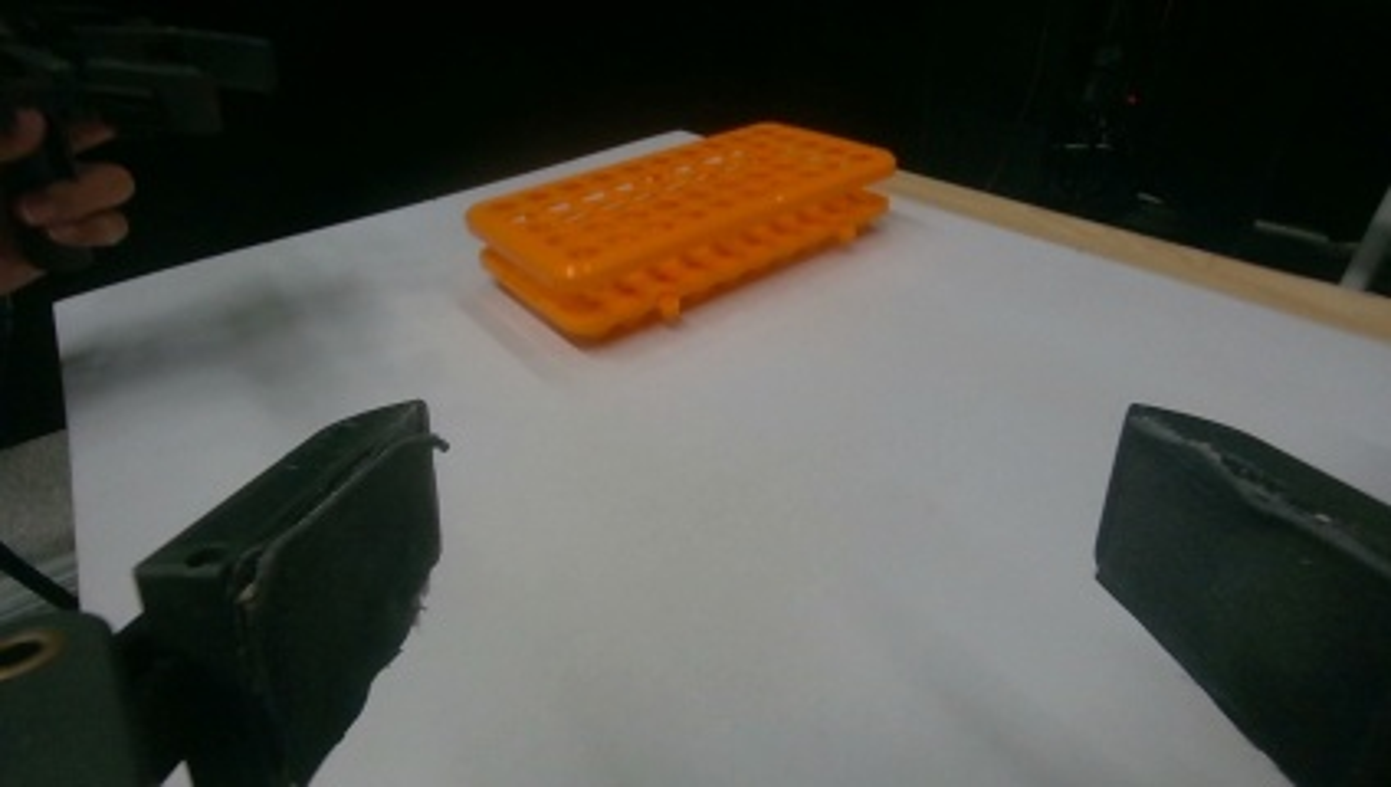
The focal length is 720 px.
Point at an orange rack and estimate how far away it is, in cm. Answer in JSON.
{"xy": [621, 241], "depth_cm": 36.5}
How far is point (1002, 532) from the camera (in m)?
0.250
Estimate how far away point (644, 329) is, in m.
0.379
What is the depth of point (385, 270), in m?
0.463
